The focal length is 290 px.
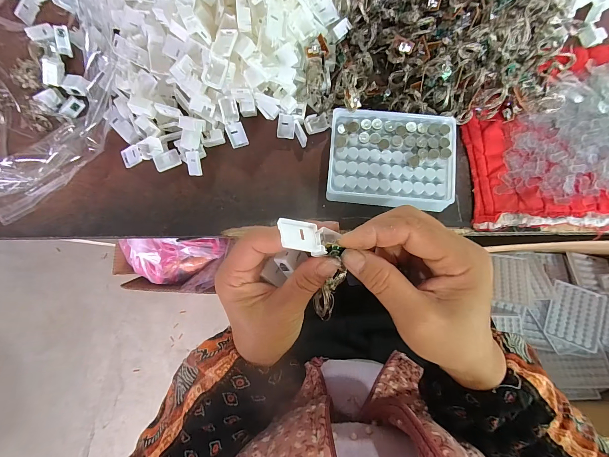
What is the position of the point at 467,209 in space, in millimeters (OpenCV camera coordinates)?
(184, -22, 328)

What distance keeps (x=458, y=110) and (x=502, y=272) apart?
0.542 metres

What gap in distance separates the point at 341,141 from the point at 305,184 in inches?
2.44

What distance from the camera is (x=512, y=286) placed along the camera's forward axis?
27.11 inches

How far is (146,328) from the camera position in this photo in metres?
0.987

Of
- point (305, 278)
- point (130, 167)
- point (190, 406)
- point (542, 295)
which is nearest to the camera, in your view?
point (305, 278)

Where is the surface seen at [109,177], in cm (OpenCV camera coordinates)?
(-22.8, -5.9, 32.9)

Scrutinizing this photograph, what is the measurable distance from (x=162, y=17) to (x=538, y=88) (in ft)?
1.331

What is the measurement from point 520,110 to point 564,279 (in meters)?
0.595

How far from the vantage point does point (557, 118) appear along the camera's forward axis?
13.04 inches

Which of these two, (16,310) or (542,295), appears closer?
(542,295)

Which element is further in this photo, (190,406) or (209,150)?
(209,150)

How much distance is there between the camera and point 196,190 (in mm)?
328

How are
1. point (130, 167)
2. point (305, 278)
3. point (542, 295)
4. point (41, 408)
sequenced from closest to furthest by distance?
1. point (305, 278)
2. point (130, 167)
3. point (542, 295)
4. point (41, 408)

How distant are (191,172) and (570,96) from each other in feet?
1.450

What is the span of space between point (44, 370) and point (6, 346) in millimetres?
171

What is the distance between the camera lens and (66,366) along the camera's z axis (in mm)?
998

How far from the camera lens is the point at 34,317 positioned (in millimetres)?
1021

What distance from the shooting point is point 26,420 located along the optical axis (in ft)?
3.245

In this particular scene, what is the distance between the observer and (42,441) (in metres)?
0.960

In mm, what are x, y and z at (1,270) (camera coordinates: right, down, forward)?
(-1134, 157, 1048)

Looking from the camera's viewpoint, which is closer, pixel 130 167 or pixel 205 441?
pixel 205 441

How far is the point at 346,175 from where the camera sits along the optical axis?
0.301 metres
